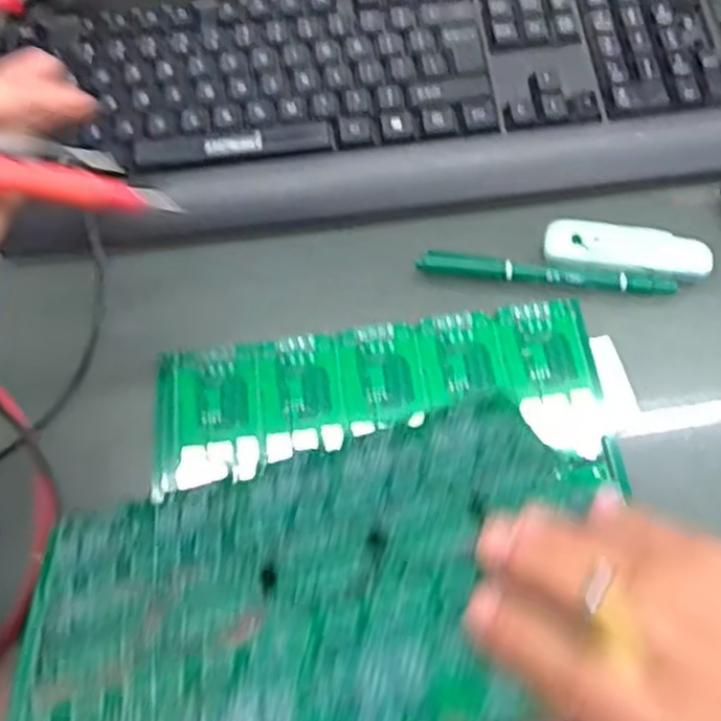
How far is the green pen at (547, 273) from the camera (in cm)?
43.1
